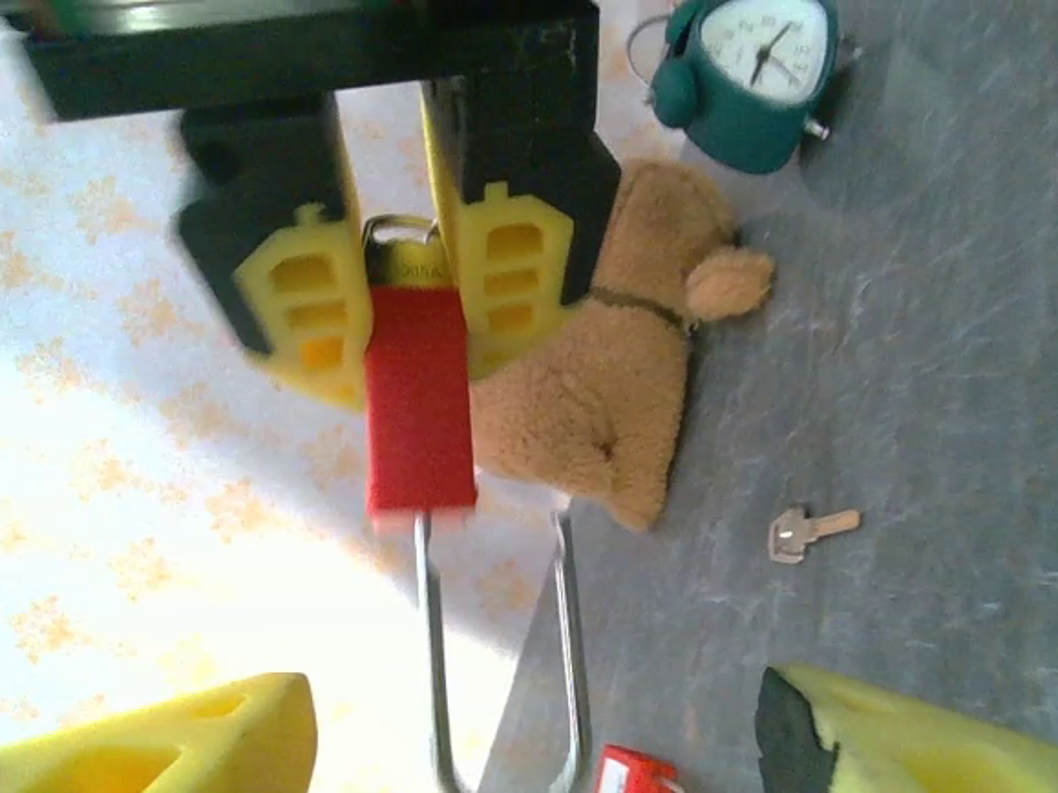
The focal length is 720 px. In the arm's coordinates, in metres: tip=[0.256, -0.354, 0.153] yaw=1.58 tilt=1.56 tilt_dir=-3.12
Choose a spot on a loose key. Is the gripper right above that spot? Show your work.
Loose key: at (810, 530)
Going straight down, the gripper lands: right of the picture
Gap right in the picture ≈ -0.039 m
Gap up in the picture ≈ 0.170 m
Picture right, in the arm's axes = (cos(yaw), sin(yaw)) = (cos(1.58), sin(1.58)) = (-0.009, 1.000)
Picture up, in the arm's axes = (-sin(yaw), cos(yaw)) = (-1.000, -0.009)
Move = gap right × picture right + gap up × picture up = -0.039 × (-0.009, 1.000) + 0.170 × (-1.000, -0.009) = (-0.170, -0.041) m
New position = tip + move = (0.256, -0.354) + (-0.170, -0.041) = (0.086, -0.395) m
Distance to move = √((-0.170)² + (-0.041)²) = 0.175 m
Lined up (within 0.02 m)? 0.175 ≥ 0.02, so no
